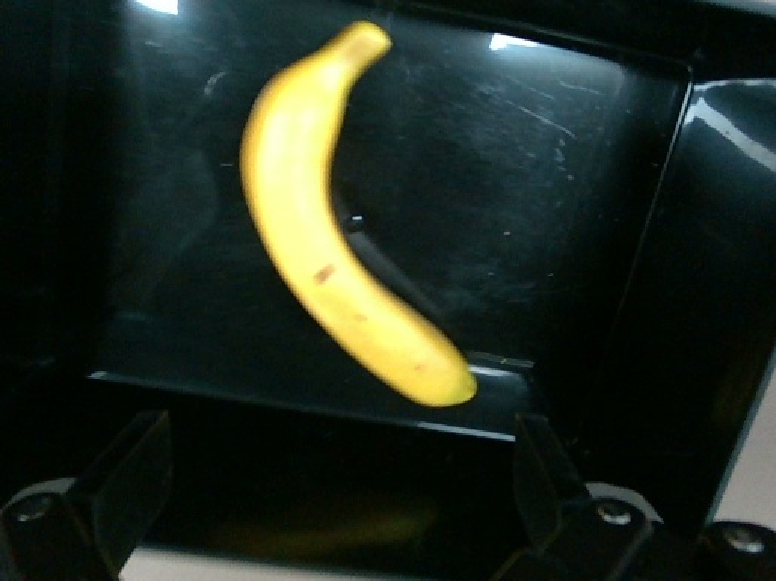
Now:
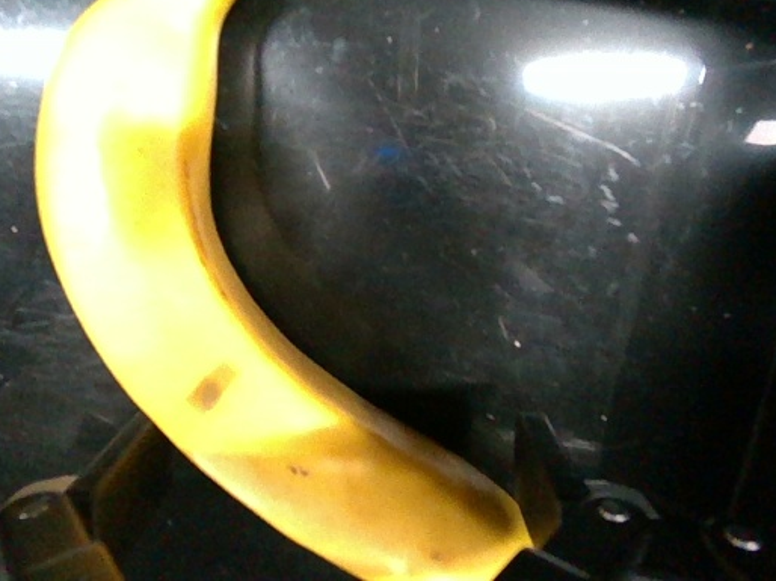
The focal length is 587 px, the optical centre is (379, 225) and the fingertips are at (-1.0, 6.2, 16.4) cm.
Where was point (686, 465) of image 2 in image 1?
[592, 301]
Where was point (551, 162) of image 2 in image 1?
[529, 135]
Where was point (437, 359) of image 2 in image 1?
[462, 242]
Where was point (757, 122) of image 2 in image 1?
[636, 118]
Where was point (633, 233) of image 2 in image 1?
[571, 174]
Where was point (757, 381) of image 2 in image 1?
[630, 255]
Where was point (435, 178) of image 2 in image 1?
[467, 142]
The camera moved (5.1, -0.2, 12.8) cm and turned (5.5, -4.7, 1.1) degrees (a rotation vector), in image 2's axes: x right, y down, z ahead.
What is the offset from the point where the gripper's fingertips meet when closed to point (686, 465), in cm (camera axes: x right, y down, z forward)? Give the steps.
In image 1: (592, 301)
Lens distortion: small
With the camera's turn undone = (592, 301) rotated by (-5.5, 4.7, -1.1) degrees = (655, 358)
Parallax in y = 358 - 465 = -107 px
Pixels from centre = 358 - 225 = 133 px
Depth = (focal length * move down - pixels from centre * move ahead) / parallax = (587 * (-0.2) - 133 * 12.8) / (-107) = (-117.4 - 1702.4) / (-107) = -1819.8 / (-107) = 17.0 cm
Right of the camera = (x - centre x) * depth / focal length = (686 - 379) * 17.0 / 587 = 8.9 cm
Down from the camera = (y - centre y) * depth / focal length = (465 - 225) * 17.0 / 587 = 7.0 cm
Offset = (right, down, depth) - fingertips = (8.9, 7.0, 17.0) - (-1.0, 6.2, 16.4) = (9.9, 0.8, 0.6) cm
Between the fingers? no
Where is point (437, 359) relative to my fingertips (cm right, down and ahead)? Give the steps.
In image 1: (462, 242)
Lens distortion: small
With the camera's turn undone = (462, 242) rotated by (-5.5, 4.7, -1.1) degrees = (514, 297)
Parallax in x = 514 - 437 = 77 px
Pixels from centre = 514 - 379 = 135 px
Depth = (focal length * move right - pixels from centre * move ahead) / parallax = (587 * 5.1 - 135 * 12.8) / 77 = (2993.7 - 1728) / 77 = 1265.7 / 77 = 16.4 cm
Right of the camera = (x - centre x) * depth / focal length = (437 - 379) * 16.4 / 587 = 1.6 cm
Down from the camera = (y - centre y) * depth / focal length = (359 - 225) * 16.4 / 587 = 3.7 cm
Offset = (right, down, depth) - fingertips = (1.6, 3.7, 16.4) - (-1.0, 6.2, 16.4) = (2.6, -2.5, 0.0) cm
Between the fingers? no
